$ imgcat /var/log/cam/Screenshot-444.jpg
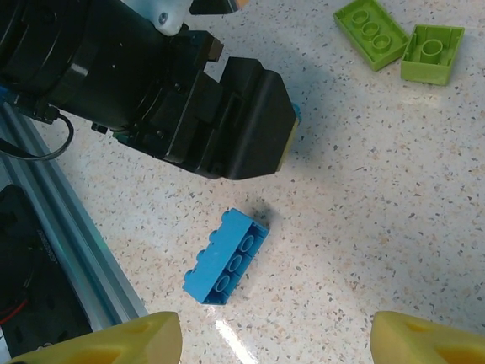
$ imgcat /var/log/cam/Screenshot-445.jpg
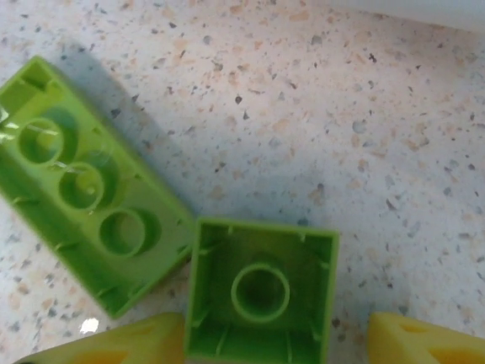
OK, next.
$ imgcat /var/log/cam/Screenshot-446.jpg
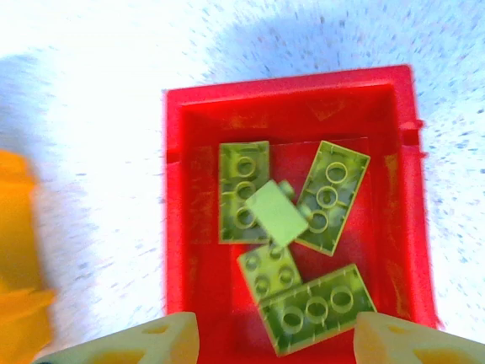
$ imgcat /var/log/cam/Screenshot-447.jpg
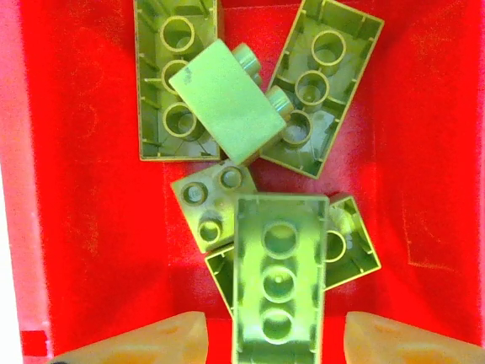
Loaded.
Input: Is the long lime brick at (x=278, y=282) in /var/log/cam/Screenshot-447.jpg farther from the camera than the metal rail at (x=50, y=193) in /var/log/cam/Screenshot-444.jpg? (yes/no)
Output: no
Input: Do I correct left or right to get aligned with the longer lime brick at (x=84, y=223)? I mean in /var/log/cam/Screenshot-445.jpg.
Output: left
